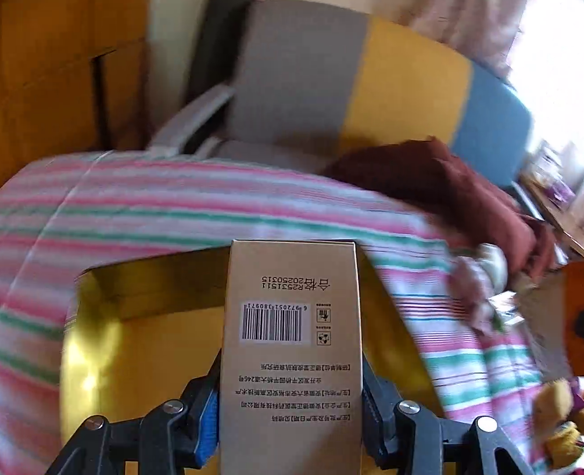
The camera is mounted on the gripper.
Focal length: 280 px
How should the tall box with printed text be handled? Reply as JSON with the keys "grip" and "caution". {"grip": "hold it by two opposite sides", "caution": "squeeze gently so the carton is not crushed"}
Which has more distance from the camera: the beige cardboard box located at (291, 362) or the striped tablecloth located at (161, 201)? the striped tablecloth
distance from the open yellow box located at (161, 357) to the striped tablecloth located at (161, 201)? 21.3 centimeters
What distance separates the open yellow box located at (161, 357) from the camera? 19.8 centimeters
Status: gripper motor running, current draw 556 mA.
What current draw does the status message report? 556 mA
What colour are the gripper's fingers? Blue
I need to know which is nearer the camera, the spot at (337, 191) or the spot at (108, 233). the spot at (108, 233)
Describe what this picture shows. A gripper holds a tall printed carton above an open cardboard box on a striped cloth, with cushion-like items and small objects blurred in the background.
